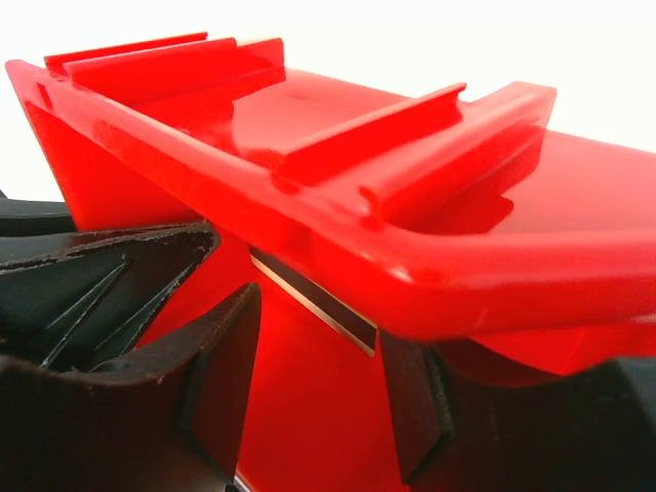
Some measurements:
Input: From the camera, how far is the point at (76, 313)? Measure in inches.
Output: 6
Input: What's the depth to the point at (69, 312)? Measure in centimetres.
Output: 14
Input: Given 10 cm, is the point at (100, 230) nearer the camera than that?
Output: Nope
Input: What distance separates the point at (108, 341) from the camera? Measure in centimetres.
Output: 16
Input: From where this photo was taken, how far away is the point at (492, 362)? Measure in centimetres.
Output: 8
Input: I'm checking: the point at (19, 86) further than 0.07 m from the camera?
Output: Yep
